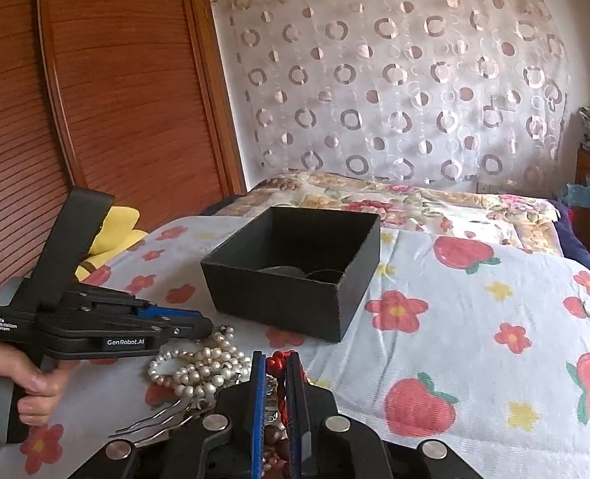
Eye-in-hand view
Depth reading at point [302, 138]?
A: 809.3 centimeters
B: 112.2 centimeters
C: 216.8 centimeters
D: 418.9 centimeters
C: 216.8 centimeters
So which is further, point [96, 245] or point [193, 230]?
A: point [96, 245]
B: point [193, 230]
A: point [96, 245]
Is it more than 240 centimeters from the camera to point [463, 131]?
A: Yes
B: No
B: No
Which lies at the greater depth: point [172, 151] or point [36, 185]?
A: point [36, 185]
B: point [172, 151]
B: point [172, 151]
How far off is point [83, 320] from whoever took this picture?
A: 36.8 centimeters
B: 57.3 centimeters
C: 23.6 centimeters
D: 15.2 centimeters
D: 15.2 centimeters
